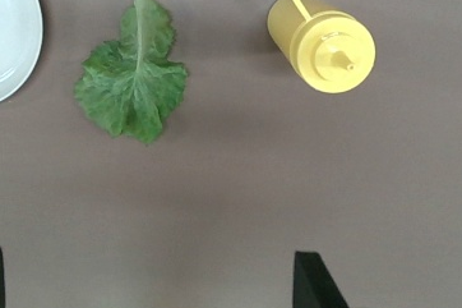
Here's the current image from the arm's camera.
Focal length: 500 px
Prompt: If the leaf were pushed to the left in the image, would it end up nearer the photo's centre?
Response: no

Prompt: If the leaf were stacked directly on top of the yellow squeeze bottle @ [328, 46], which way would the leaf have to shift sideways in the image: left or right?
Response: right

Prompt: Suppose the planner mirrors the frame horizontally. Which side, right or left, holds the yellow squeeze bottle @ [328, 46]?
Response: left

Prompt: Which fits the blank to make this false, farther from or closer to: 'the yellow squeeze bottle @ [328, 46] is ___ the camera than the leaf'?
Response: farther from

